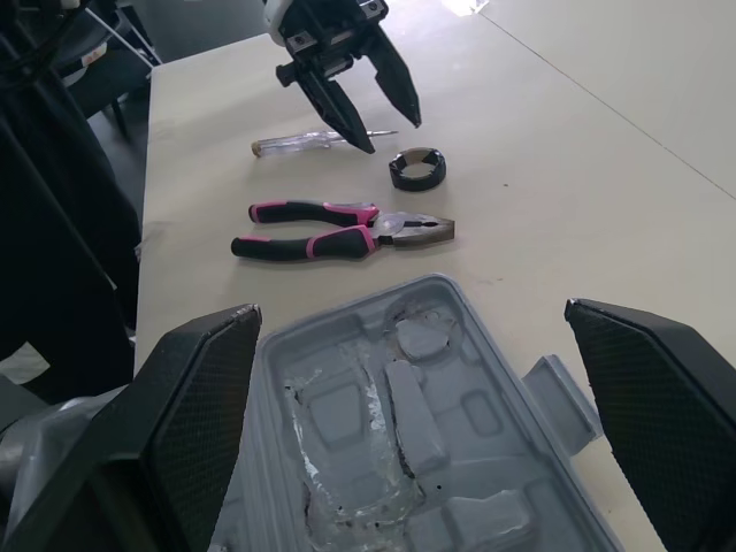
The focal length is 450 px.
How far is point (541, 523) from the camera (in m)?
0.18
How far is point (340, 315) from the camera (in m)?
0.26
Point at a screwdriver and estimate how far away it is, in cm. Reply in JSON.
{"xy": [311, 140], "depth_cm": 40.7}
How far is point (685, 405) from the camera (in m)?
0.06
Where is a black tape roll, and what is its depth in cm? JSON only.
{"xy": [415, 155], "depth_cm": 36.1}
